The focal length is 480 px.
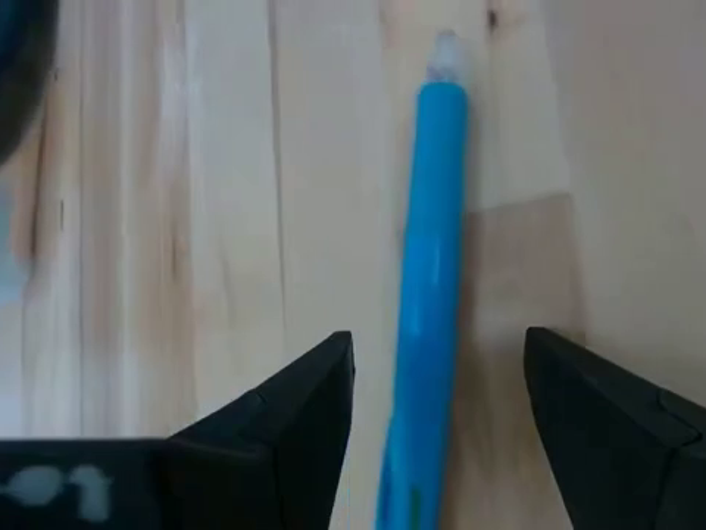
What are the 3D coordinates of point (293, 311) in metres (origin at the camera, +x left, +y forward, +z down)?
(0.018, 0.150, 0.014)

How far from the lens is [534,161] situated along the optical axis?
0.109 metres

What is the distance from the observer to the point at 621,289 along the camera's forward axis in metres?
0.096

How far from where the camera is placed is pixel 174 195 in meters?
0.188

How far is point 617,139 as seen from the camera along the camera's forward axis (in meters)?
0.099

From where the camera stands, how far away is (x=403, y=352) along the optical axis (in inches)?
4.43

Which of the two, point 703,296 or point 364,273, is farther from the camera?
point 364,273

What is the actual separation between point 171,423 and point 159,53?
14.6 cm

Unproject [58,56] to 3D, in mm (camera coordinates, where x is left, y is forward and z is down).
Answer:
(145, 251, -103)

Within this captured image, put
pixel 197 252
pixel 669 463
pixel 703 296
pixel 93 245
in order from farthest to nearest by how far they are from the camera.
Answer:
pixel 93 245 → pixel 197 252 → pixel 703 296 → pixel 669 463

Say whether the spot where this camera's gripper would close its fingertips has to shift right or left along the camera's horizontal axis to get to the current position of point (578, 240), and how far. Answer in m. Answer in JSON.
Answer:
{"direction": "right", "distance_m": 0.030}

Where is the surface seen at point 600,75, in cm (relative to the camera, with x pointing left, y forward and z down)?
(-5.6, 10.2, -4.3)

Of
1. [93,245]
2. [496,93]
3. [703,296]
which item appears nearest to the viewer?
[703,296]

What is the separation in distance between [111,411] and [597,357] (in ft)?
0.626

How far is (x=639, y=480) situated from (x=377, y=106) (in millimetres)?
111

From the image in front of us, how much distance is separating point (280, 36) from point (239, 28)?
2.2 cm

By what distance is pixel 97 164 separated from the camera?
22.2 centimetres

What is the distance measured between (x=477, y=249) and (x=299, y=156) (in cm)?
6.7

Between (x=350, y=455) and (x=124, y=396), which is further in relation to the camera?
(x=124, y=396)

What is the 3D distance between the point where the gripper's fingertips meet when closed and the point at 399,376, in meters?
0.013

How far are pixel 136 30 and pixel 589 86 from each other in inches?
7.54

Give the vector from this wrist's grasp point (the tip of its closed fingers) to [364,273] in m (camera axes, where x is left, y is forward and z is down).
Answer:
(0.018, 0.028, -0.018)

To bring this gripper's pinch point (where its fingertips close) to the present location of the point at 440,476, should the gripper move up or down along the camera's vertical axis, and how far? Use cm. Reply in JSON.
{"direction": "down", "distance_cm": 2.9}

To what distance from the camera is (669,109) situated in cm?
9.3

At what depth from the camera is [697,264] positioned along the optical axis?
0.089 m

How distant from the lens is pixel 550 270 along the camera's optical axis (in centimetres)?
10.5

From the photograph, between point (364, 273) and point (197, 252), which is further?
point (197, 252)
